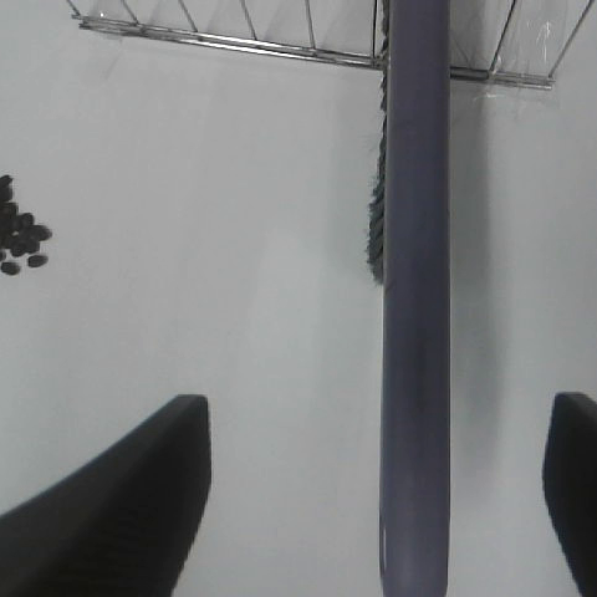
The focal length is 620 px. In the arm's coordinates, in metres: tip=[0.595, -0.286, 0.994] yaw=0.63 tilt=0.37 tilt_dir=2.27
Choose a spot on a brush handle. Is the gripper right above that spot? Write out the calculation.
Brush handle: at (414, 374)
Spot straight below the gripper: (378, 354)
Gap right in the picture: about 0.014 m
Gap up in the picture: about -0.006 m
Picture right, in the arm's axes = (cos(yaw), sin(yaw)) = (cos(0.63), sin(0.63)) = (0.808, 0.589)
Picture up, in the arm's axes = (-sin(yaw), cos(yaw)) = (-0.589, 0.808)
Move = gap right * picture right + gap up * picture up = 0.014 * (0.808, 0.589) + (-0.006) * (-0.589, 0.808) = (0.015, 0.003) m
New position = tip + move = (0.595, -0.286) + (0.015, 0.003) = (0.610, -0.283) m
Length of the move = sqrt(0.015^2 + 0.003^2) = 0.015 m
Lined up (within 0.02 m)? 0.015 < 0.02, so yes
